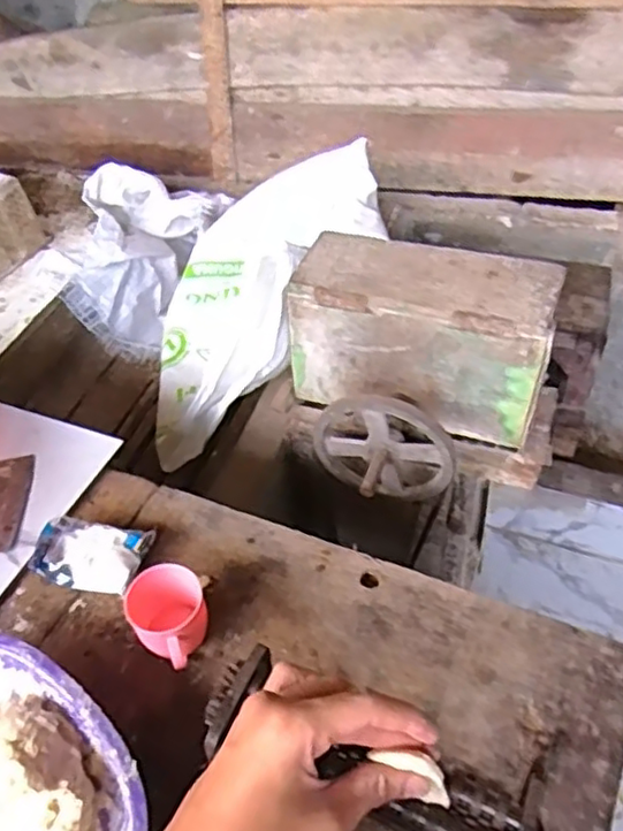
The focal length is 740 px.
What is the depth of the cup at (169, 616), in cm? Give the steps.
Edge pixels: (175, 563), (175, 669)
Real span ≈ 10.4 cm
Span in the image = 669 - 563 = 106 px
Distance from the camera = focal length × real span / span in the image = 740 × 10.4 / 106 = 72.6 cm
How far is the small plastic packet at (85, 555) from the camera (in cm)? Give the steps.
Edge pixels: (35, 547), (141, 564)
Real span ≈ 11.8 cm
Span in the image = √((141 - 35)² + (564 - 547)²) = 107 px
Distance from the camera = focal length × real span / span in the image = 740 × 11.8 / 107 = 81.6 cm
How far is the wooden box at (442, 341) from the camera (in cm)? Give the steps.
Edge pixels: (285, 306), (550, 358)
Real span ≈ 39.4 cm
Span in the image = √((550 - 285)² + (358 - 306)²) = 270 px
Distance from the camera = focal length × real span / span in the image = 740 × 39.4 / 270 = 108.0 cm
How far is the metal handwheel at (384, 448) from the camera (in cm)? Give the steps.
Edge pixels: (313, 447), (454, 447)
Real span ≈ 19.8 cm
Span in the image = 454 - 313 = 141 px
Distance from the camera = focal length × real span / span in the image = 740 × 19.8 / 141 = 103.9 cm
